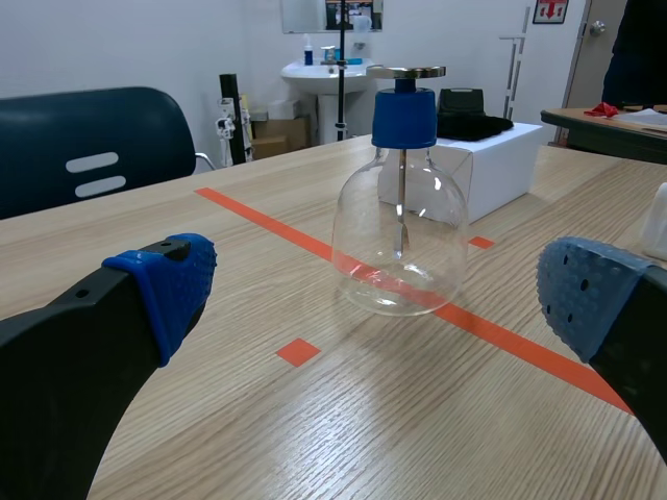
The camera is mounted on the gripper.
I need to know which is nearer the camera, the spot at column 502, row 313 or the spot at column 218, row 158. the spot at column 502, row 313
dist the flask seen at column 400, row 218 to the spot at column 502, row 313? 10.7 centimetres
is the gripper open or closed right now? it's open, with the two fingers spread wide apart.
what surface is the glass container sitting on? a light wood-grain table
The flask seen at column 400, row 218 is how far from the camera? 24.4 centimetres
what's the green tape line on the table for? not sure, but the tape is orange-red, not green
